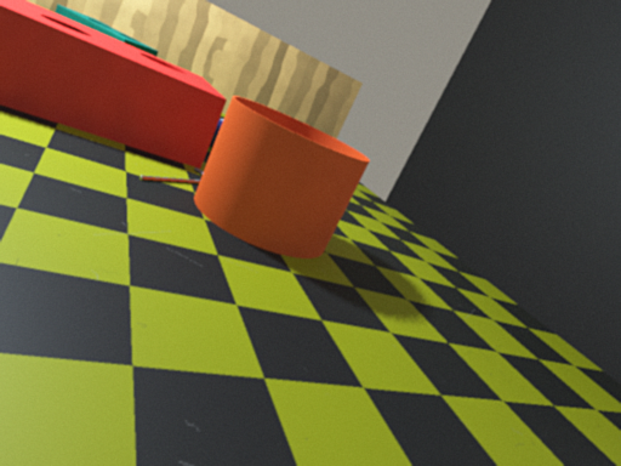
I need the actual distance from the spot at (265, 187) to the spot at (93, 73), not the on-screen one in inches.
7 in.
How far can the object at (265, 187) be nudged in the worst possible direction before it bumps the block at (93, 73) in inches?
2 in.
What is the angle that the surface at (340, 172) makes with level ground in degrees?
90 deg.
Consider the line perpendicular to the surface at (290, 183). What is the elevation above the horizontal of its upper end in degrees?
0 deg.
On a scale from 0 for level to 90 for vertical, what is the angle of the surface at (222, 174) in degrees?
90 deg.
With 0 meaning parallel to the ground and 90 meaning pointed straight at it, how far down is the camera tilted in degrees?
16 deg.
